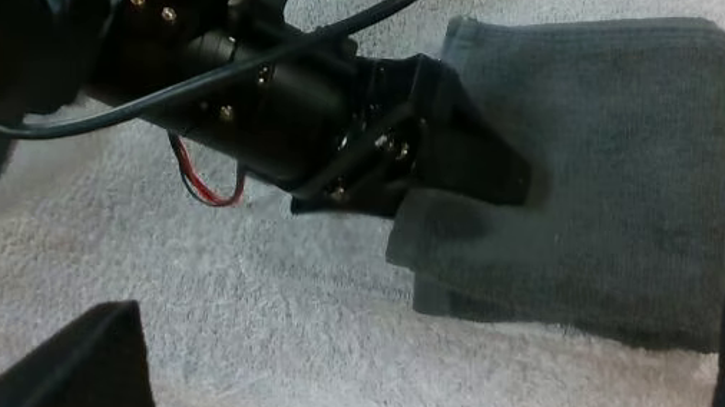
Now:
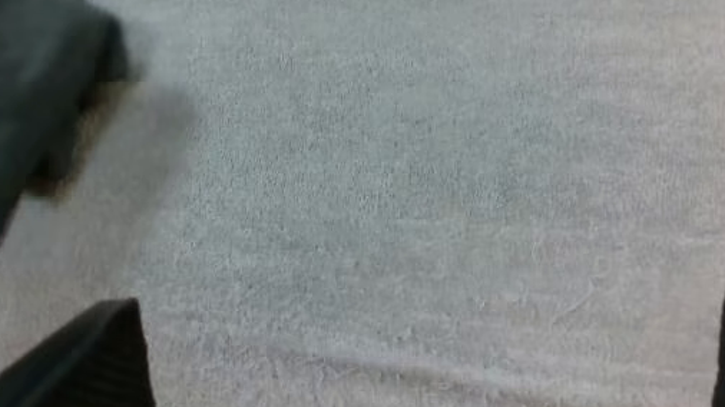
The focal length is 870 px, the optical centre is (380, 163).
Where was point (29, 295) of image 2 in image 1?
[34, 221]
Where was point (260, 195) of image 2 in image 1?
hidden
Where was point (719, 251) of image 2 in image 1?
out of view
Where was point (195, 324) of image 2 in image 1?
[205, 256]
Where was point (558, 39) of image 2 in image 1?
out of view
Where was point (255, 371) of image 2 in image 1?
[268, 307]
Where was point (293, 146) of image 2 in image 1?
hidden
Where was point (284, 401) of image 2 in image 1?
[297, 339]
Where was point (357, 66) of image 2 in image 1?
out of view
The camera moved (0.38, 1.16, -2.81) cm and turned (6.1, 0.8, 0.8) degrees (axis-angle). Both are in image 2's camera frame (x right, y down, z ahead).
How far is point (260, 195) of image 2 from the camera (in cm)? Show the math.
In image 1: hidden, so can't triangulate
Depth by eye ≈ 51.7 cm
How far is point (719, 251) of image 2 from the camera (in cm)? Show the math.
In image 1: out of view, so can't triangulate
Depth by eye ≈ 42.3 cm
